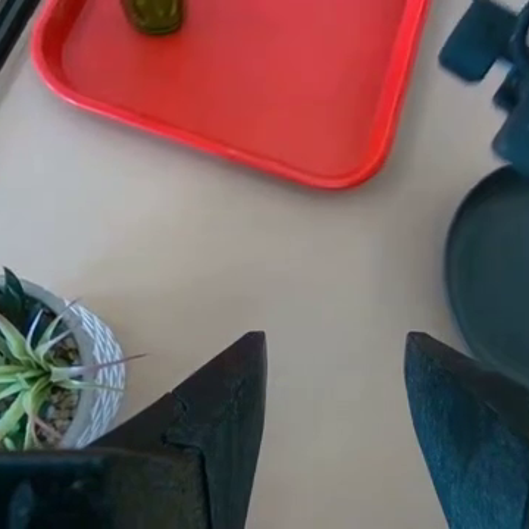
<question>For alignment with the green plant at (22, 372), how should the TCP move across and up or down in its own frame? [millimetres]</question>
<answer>left 154 millimetres / down 81 millimetres</answer>
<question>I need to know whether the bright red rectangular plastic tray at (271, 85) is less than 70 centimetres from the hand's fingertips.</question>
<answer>yes</answer>
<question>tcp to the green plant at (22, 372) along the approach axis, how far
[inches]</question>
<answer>4.8 inches</answer>
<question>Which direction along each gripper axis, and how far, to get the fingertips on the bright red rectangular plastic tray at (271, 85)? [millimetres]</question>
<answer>left 35 millimetres / up 67 millimetres / forward 426 millimetres</answer>
